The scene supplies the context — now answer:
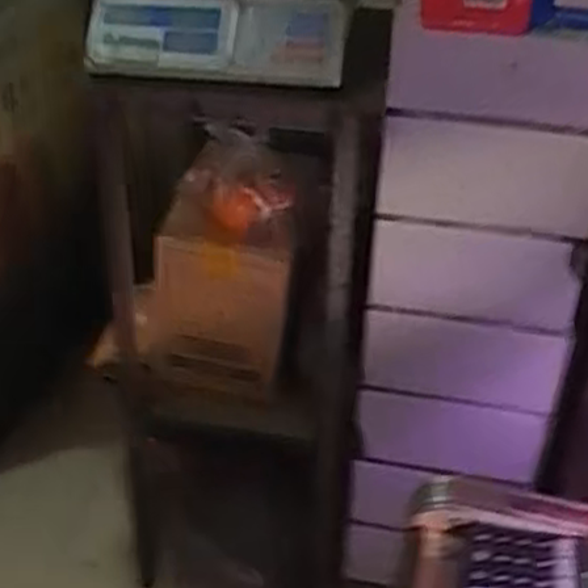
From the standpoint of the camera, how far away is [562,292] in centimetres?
127.6

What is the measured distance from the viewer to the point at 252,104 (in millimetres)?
1248

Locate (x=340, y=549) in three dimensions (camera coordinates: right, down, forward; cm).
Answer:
(7.8, 42.8, 157.9)

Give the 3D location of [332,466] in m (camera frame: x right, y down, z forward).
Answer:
(0.063, 0.283, 1.549)

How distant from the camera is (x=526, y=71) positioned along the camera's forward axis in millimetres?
1120

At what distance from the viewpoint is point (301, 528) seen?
5.348 ft

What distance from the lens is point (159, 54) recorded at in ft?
3.936

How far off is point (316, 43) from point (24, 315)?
72.2 cm

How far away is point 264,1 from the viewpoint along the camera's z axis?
117.2 cm

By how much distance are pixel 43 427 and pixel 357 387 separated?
0.601m

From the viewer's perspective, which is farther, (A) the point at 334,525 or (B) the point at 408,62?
(A) the point at 334,525

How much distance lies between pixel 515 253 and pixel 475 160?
0.141m

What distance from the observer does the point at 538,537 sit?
2.679ft

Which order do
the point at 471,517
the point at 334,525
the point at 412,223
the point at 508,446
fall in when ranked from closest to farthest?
the point at 471,517, the point at 412,223, the point at 508,446, the point at 334,525

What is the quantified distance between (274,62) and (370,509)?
73.7cm

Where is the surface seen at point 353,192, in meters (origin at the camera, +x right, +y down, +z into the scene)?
(0.079, -0.135, 1.277)

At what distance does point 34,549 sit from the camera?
1782 millimetres

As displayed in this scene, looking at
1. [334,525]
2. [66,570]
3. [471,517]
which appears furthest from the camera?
[66,570]

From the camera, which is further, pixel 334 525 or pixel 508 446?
pixel 334 525

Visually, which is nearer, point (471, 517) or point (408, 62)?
point (471, 517)

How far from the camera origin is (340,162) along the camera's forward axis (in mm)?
1256

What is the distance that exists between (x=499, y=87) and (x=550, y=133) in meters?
0.090

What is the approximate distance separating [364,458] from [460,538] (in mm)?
665
